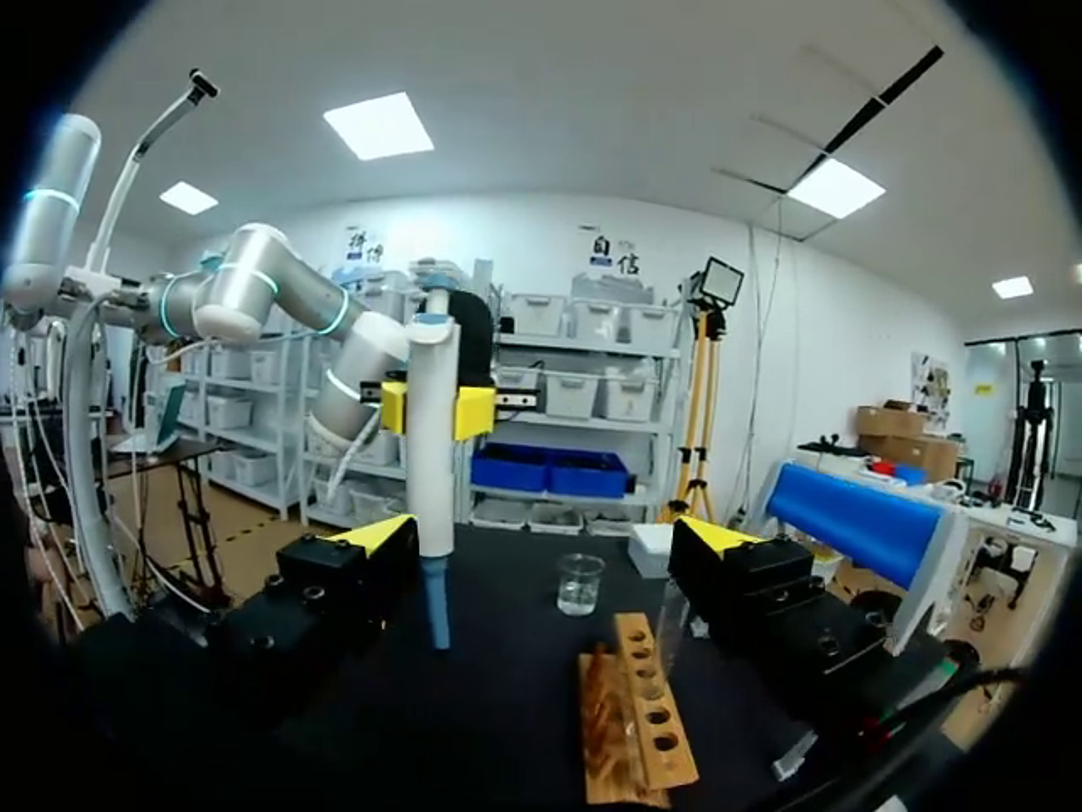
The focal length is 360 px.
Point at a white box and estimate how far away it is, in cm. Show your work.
Location: (535, 312)
Endpoints: (510, 313), (561, 316)
Size in pixels = √((561 − 510)² + (316 − 313)²) = 51 px
Real size ≈ 27.8 cm
Distance from the camera = focal length × real size ÷ size in pixels = 360 × 27.8 ÷ 51 = 196.2 cm
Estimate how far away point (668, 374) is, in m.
2.207
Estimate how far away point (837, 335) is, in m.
2.405
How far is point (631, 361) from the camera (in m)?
2.234
